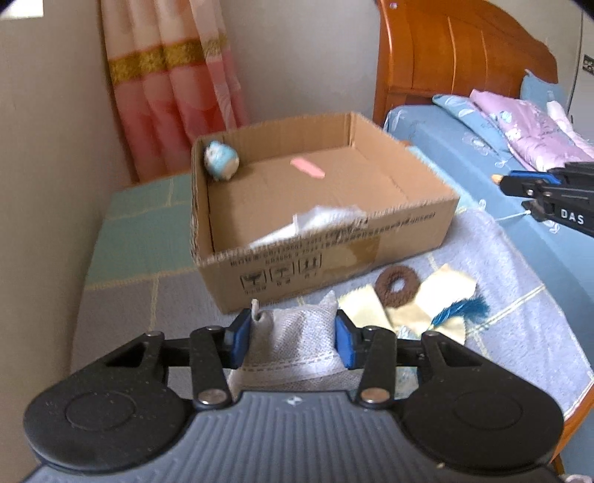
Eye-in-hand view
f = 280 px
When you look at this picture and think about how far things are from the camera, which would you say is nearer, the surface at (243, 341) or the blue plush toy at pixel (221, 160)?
the surface at (243, 341)
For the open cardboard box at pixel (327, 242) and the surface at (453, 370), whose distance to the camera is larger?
The more distant is the open cardboard box at pixel (327, 242).
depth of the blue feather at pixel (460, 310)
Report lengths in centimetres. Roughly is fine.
About 22 centimetres.
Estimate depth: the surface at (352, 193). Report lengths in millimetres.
About 345 millimetres.
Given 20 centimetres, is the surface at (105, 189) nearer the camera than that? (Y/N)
N
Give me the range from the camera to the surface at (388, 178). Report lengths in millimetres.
361 millimetres, roughly.
